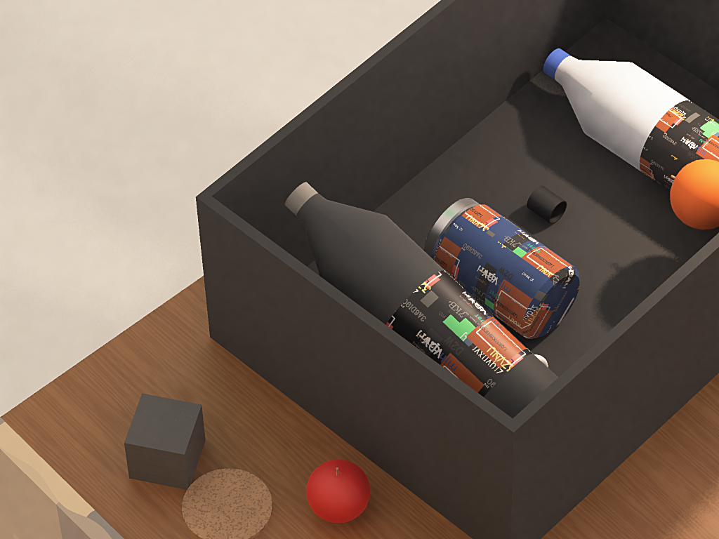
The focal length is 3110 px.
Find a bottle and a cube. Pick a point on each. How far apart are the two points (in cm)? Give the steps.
Bottle: at (636, 115), depth ≈ 315.2 cm
Cube: at (165, 441), depth ≈ 294.7 cm
Difference across the image ≈ 56.3 cm
Depth difference = 315.2 - 294.7 = 20.5 cm
Total distance = √(difference across the image² + depth difference²) = √(56.3² + 20.5²) = 59.9 cm
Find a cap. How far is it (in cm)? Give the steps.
Location: (546, 204)
Edges: (539, 215), (554, 193)
Size in pixels = √((554 - 539)² + (215 - 193)²) = 27 px
Actual size ≈ 2.8 cm
Depth = focal length · actual size / size in pixels = 3110 · 2.8 / 27 = 322.5 cm
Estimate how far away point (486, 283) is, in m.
3.046
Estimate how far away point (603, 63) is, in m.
3.203
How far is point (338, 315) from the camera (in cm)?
285.7
